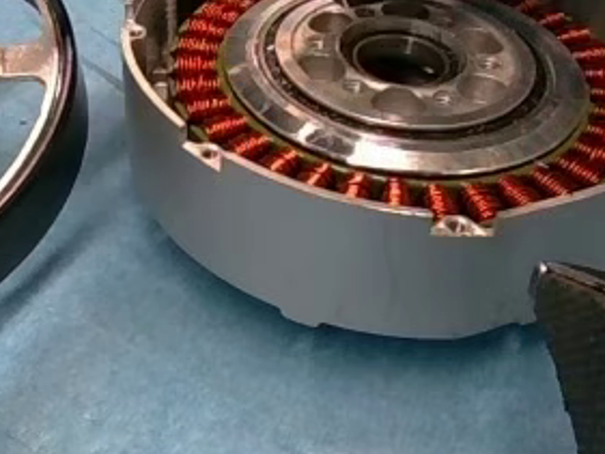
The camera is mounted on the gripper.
Question: Can you tell how far the spot at [138, 72] is from the camera?
Answer: 12.5 centimetres

Question: How far apart, point to point, are the spot at [468, 300] and the spot at [455, 444]?
Answer: 2.1 centimetres

Question: So how far away from us is the spot at [48, 267] in this picture?
Answer: 13.9 centimetres

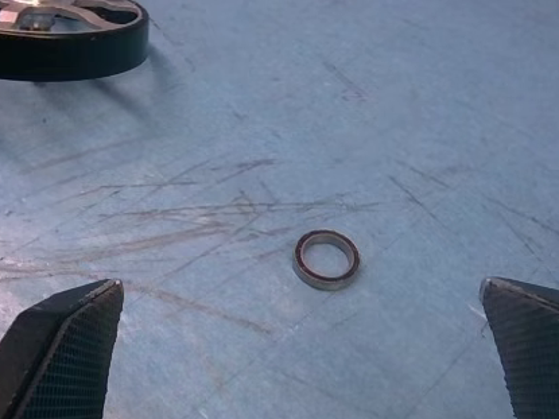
Question: Can you tell how far the spot at [420, 260] is from the camera?
Answer: 17.5 centimetres

Question: How far apart, point to point, are the spot at [297, 139] and the spot at [129, 85]?
Answer: 7.2 centimetres

Question: So how far away from us is the spot at [297, 139] in this picture?
Answer: 20.6 centimetres

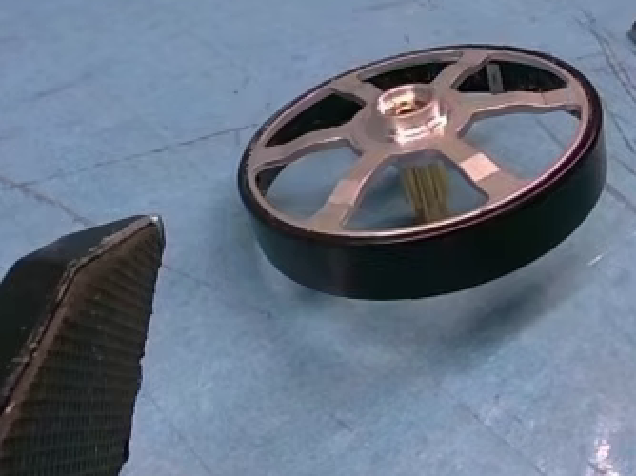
Question: Can you tell how far the spot at [579, 357] is from the camera?
Answer: 15.6 centimetres

Question: How far apart, point to point, are the spot at [528, 200] and the spot at [103, 368]?
Answer: 9.0 centimetres

Question: So how far away from us is the spot at [88, 353] in this picture?
Answer: 8.0 centimetres

